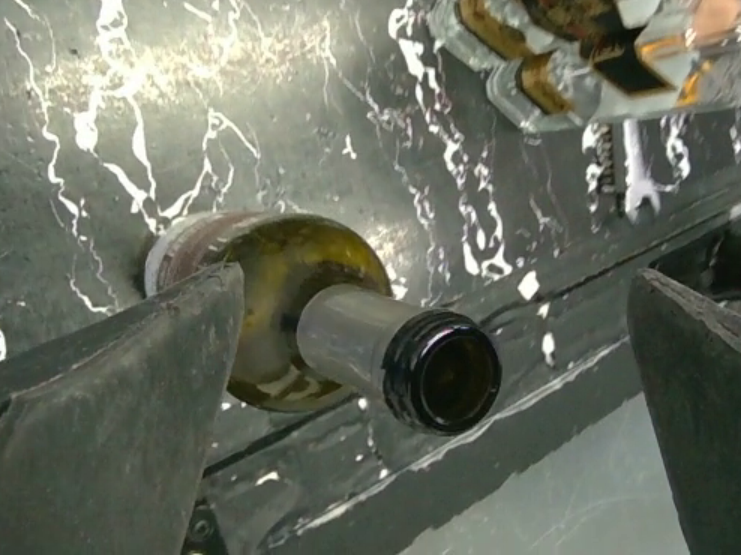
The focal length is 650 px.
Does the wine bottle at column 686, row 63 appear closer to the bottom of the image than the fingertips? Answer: no
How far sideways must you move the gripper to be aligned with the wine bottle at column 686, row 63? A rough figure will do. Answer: 14 cm to the right
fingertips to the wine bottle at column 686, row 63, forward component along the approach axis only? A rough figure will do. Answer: 21 cm
